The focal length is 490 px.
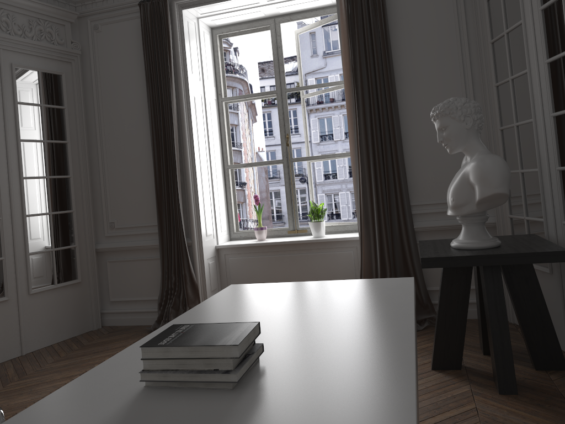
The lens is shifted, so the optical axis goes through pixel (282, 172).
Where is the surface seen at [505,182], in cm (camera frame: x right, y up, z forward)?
(122, -5, 266)

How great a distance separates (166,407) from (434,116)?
2.43 m

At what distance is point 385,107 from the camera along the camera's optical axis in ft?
13.5

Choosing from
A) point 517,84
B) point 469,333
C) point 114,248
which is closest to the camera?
point 517,84

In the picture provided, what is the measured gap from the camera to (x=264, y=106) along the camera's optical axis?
809 centimetres

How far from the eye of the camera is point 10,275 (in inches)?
162

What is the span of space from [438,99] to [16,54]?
146 inches

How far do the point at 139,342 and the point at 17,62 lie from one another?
3.65 m

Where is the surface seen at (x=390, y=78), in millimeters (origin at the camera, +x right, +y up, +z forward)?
(910, 790, 4112)

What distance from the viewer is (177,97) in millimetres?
4692

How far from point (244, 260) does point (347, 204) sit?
3.29 metres

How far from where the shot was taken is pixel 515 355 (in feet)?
10.3

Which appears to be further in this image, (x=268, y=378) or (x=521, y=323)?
(x=521, y=323)

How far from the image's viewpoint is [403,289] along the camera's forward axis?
2013mm

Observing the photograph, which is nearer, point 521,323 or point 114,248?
point 521,323

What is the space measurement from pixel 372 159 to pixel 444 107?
48.7 inches

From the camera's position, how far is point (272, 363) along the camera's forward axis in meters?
1.30

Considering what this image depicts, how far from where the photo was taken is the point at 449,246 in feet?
10.0

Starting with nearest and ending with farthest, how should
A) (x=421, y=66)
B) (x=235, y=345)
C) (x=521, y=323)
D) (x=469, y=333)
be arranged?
(x=235, y=345), (x=521, y=323), (x=469, y=333), (x=421, y=66)

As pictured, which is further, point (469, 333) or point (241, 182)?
point (241, 182)

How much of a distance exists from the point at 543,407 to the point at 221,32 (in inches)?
173

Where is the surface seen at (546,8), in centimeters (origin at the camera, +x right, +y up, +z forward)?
(161, 100, 298)

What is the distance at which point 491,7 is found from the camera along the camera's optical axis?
3.68m
